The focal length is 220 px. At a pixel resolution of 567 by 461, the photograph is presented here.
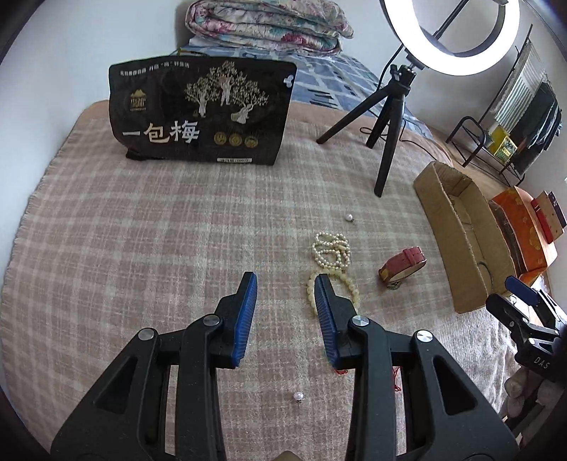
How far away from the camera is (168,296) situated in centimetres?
17.7

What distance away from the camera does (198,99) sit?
210 millimetres

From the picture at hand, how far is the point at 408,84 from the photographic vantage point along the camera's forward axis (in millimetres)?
220

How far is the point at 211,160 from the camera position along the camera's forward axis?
27.2cm

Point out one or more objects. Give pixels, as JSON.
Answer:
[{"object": "cream round-bead bracelet", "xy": [348, 284]}]

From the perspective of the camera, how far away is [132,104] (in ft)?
0.627

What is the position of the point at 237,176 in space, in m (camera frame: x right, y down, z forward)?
(-0.060, -0.061, 0.275)

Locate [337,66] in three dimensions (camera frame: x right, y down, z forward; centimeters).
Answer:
(24.3, -71.5, 79.3)

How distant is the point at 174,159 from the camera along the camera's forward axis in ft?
0.876

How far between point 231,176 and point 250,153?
3.8 centimetres

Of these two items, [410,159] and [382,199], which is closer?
[382,199]

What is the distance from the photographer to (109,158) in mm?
244

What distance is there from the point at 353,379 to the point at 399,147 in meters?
0.458

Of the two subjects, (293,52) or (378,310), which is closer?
(378,310)

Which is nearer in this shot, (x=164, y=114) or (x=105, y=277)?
(x=105, y=277)

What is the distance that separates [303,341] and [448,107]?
2254mm

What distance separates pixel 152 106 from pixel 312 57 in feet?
3.015

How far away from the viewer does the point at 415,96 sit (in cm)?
137.1
